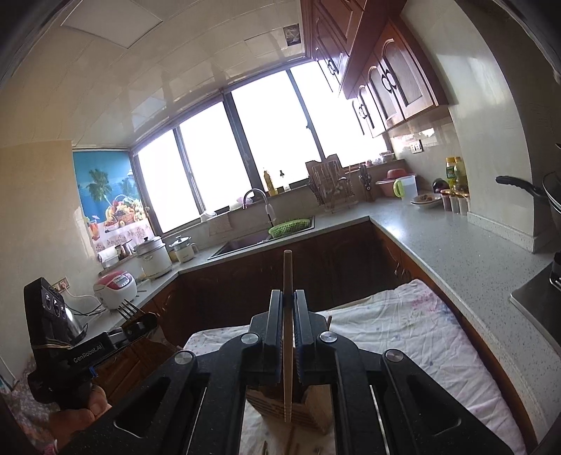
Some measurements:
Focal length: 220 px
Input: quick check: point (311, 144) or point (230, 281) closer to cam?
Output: I'd say point (230, 281).
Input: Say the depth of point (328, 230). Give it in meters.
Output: 1.20 meters.
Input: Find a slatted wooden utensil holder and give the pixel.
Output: (305, 412)
